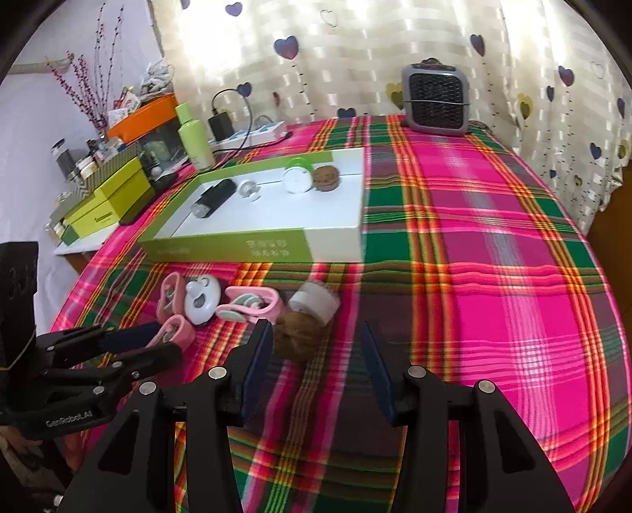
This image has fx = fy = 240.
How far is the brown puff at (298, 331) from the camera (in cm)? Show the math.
Actual size ~ 2.8 cm
Opposite edges: (291, 360), (304, 313)
Apparent size = sqrt((304 - 291)**2 + (360 - 313)**2) = 49 px
Distance = focal length * actual size / apparent size = 240 * 2.8 / 49 = 13.7 cm
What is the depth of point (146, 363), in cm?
11.5
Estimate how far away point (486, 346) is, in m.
0.113
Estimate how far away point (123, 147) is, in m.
0.489
